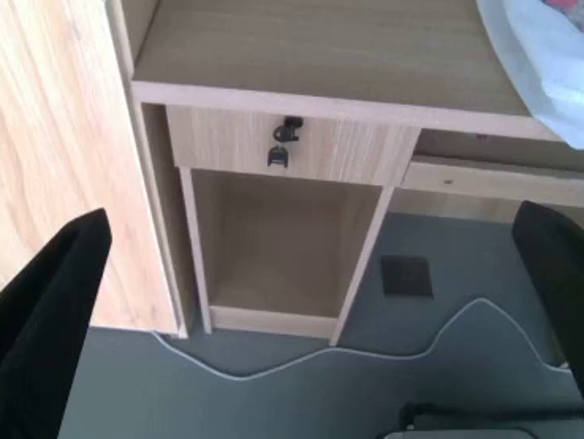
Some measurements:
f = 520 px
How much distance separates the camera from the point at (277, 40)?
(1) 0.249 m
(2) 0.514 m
(2)
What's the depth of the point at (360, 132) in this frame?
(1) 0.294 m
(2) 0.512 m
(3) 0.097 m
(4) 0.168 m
(2)
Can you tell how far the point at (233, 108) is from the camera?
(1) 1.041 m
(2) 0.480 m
(2)
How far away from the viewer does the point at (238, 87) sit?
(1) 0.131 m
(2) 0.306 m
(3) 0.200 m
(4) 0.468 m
(4)
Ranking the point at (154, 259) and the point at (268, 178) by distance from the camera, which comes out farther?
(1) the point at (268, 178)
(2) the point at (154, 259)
(1)
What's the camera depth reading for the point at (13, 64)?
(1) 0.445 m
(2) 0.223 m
(1)
